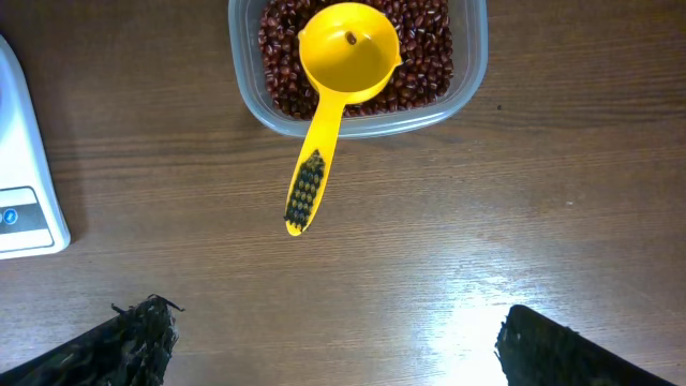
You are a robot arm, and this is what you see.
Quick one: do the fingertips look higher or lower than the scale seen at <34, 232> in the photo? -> Lower.
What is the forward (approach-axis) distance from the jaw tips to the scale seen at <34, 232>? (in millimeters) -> About 185 millimeters.
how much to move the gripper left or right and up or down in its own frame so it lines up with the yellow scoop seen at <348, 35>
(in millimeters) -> Right: 5 millimeters / up: 70 millimeters.
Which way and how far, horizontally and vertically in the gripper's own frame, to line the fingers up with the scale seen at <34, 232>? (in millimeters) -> Left: 268 millimeters / down: 85 millimeters.
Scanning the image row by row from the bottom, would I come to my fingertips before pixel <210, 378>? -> No.
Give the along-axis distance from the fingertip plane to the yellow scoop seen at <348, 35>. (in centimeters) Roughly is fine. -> About 20 centimeters.
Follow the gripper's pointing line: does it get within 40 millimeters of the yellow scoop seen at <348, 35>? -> No.
